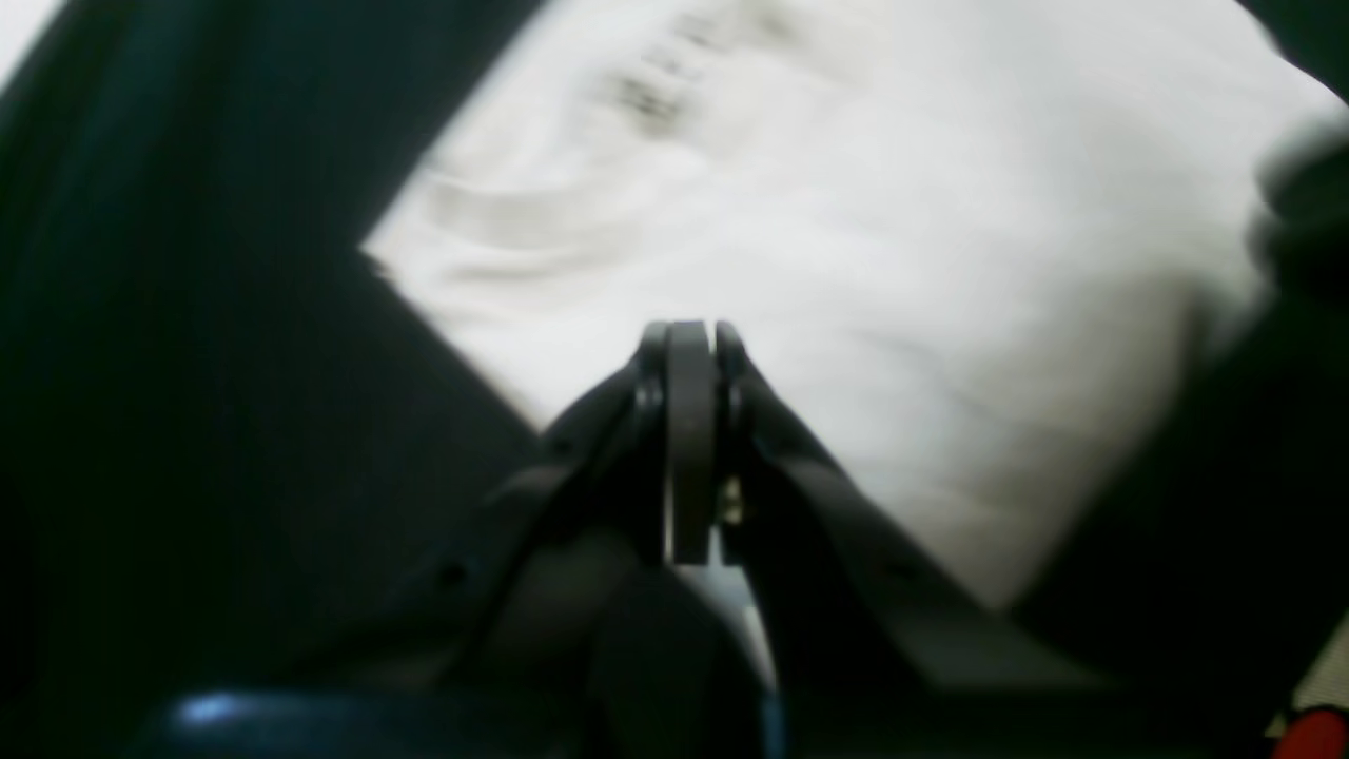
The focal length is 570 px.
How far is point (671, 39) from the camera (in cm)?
19.6
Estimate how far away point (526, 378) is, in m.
0.194
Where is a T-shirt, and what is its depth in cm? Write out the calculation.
Position in the image: (842, 211)
Edge pixels: (495, 65), (1193, 335)
Apparent span = sqrt((1193 - 495)**2 + (335 - 65)**2) = 748 px
Physical span ~ 23.8 cm
Distance = focal length * physical span / apparent span = 570 * 23.8 / 748 = 18.1 cm
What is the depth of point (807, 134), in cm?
17.8
